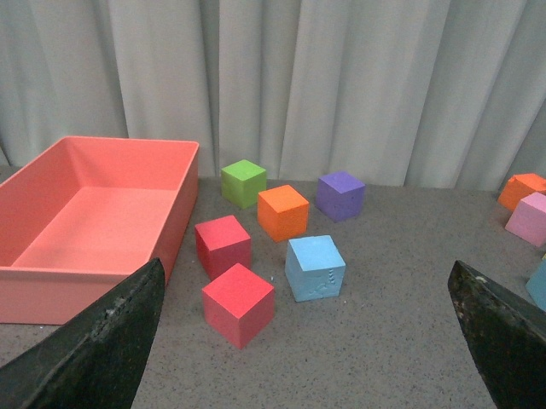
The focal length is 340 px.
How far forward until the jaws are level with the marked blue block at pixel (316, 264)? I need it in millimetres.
258 millimetres
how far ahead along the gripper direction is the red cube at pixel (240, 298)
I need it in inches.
7.8 inches
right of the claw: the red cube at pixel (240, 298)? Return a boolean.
false
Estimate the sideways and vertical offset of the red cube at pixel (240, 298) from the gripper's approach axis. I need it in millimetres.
46 millimetres left, 207 millimetres down
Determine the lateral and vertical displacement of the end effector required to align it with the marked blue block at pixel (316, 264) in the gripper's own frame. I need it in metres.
0.045 metres right, 0.208 metres down
